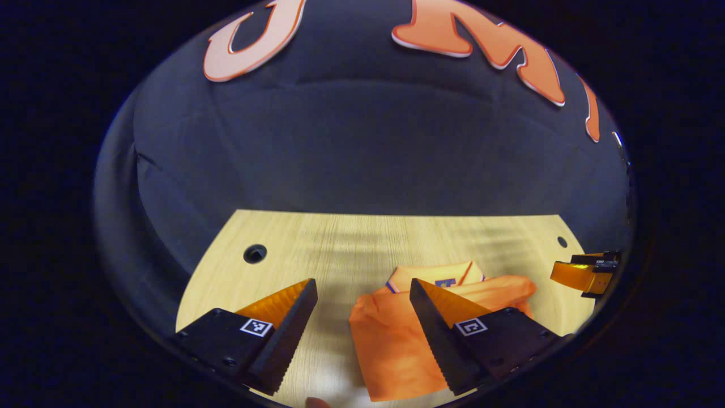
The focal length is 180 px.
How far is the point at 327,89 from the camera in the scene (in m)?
0.215

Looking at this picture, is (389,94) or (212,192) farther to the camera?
(212,192)

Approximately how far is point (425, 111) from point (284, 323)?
32.4 cm

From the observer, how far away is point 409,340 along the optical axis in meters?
0.186

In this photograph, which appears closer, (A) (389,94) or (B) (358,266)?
(A) (389,94)

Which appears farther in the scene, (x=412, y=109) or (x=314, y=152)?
(x=314, y=152)

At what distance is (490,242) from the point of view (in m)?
0.334

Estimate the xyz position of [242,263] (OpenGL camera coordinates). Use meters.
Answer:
(-0.253, -0.130, -0.305)

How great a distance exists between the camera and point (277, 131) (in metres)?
0.278

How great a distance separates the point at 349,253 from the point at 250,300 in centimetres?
21.9

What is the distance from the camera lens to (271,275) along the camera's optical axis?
290 mm

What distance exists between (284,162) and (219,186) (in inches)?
9.30

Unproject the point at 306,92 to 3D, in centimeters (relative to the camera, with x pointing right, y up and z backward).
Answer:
(-8.8, 20.9, -22.1)

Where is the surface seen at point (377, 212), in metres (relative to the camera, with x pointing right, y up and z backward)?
(0.035, -0.008, -0.414)

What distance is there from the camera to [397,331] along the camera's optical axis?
0.667 feet

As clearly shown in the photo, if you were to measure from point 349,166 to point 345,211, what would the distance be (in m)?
0.129

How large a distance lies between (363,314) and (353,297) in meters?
0.038

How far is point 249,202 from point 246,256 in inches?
6.76

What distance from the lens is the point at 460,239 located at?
0.352m

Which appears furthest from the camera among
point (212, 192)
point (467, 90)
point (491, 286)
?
point (212, 192)

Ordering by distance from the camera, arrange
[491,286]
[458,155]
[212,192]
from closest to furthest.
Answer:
[491,286]
[458,155]
[212,192]

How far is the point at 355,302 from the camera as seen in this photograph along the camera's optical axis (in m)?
0.252

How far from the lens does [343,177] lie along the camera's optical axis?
343 millimetres
